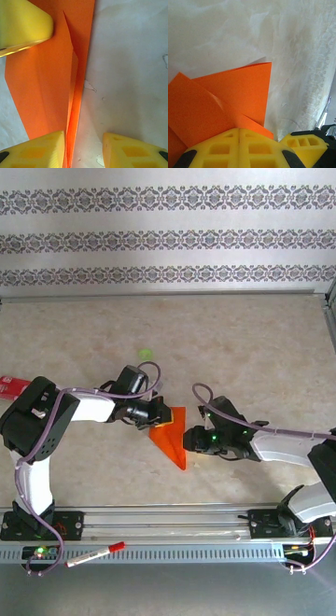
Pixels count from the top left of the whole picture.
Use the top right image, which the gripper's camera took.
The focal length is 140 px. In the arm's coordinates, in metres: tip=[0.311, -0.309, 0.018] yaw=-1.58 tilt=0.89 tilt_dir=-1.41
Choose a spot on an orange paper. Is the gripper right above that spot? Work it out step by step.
Orange paper: pixel (233, 91)
Going straight down, the gripper lands at: (235, 133)
Offset right in the picture ≈ -0.004 m
Offset up in the picture ≈ 0.033 m
Picture right, in the arm's axes = (cos(yaw), sin(yaw)) = (cos(-1.58), sin(-1.58)) = (-0.009, -1.000)
Picture up, in the arm's axes = (-sin(yaw), cos(yaw)) = (1.000, -0.009)
Move = offset right × picture right + offset up × picture up = -0.004 × (-0.009, -1.000) + 0.033 × (1.000, -0.009) = (0.033, 0.004) m
New position = tip + move = (0.311, -0.309) + (0.033, 0.004) = (0.344, -0.305) m
Length of the move = √(0.033² + 0.004²) = 0.033 m
Lined up (within 0.02 m)? 0.033 ≥ 0.02, so no
